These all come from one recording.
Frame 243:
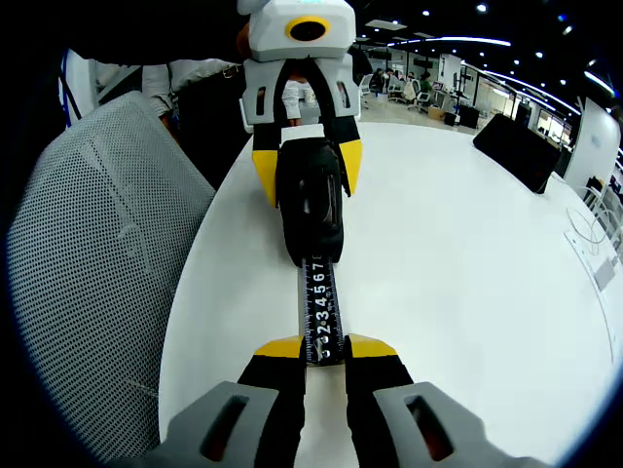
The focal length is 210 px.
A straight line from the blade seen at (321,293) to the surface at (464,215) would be 0.195 meters long.
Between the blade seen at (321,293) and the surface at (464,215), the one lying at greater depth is the surface at (464,215).
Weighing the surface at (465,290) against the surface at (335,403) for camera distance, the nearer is the surface at (335,403).
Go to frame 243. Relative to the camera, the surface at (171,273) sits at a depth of 0.181 meters.
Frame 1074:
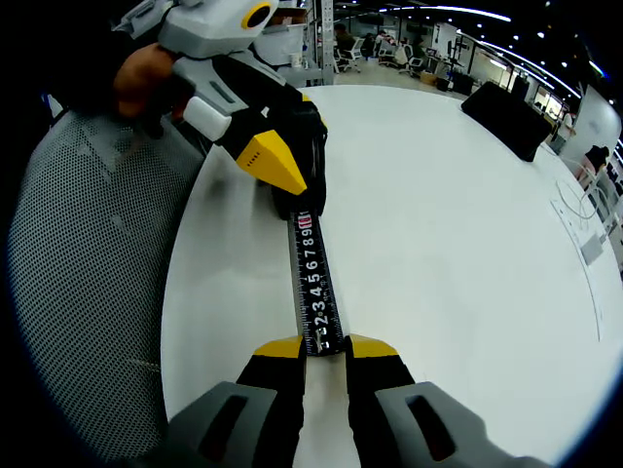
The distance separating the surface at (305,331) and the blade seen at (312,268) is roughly 0.043 meters.
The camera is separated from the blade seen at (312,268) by 0.139 meters.
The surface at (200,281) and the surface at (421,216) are 0.204 meters apart.
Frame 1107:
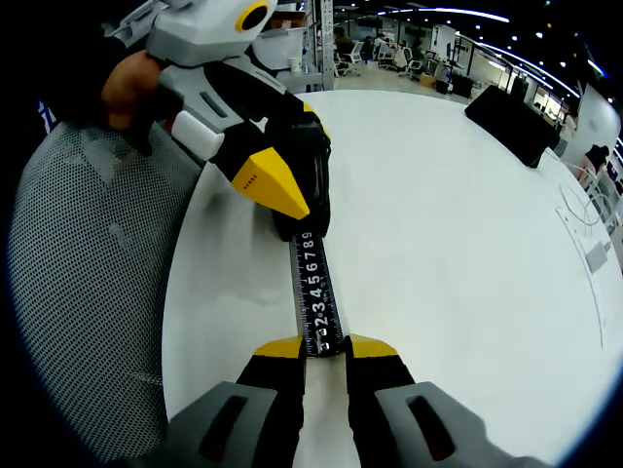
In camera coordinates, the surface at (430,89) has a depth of 2.718 meters.
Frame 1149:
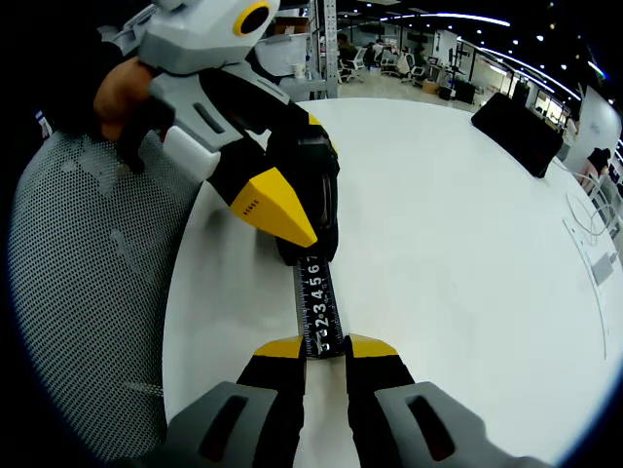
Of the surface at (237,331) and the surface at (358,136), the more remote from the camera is the surface at (358,136).
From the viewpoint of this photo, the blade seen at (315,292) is 0.132 meters away.
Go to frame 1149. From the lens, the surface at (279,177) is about 0.102 meters away.
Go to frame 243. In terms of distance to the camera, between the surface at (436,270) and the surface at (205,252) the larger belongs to the surface at (205,252).
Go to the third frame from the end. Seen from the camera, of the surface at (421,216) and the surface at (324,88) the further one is the surface at (324,88).
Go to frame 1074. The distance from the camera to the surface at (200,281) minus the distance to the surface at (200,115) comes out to 0.055 meters.
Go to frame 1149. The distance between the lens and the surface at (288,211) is 0.103 meters.
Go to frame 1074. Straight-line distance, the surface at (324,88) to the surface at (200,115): 0.428 meters.
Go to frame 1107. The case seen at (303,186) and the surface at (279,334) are 0.100 meters apart.
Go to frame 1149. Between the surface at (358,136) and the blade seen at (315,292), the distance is 0.248 meters.
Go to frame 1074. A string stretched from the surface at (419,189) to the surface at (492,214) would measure 0.098 meters.
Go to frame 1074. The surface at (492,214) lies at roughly 0.175 meters from the camera.
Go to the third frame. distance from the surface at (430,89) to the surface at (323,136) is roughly 4.342 meters
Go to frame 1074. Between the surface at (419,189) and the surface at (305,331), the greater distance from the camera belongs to the surface at (419,189).
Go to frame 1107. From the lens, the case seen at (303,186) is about 0.130 meters away.
